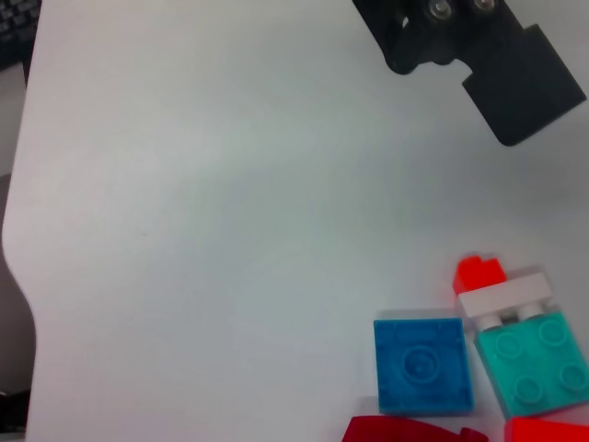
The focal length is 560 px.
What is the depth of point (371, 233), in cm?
23.8
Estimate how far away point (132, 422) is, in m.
0.21
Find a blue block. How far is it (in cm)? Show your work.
Position in the image: (423, 364)
Opposite edges: (421, 319), (425, 415)
Size in the image = √((425 - 421)² + (415 - 319)²) = 96 px
Actual size ≈ 3.3 cm
Depth = focal length · actual size / size in the image = 560 · 3.3 / 96 = 19.2 cm
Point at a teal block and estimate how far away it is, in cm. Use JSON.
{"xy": [534, 364], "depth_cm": 19.4}
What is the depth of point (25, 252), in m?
0.26
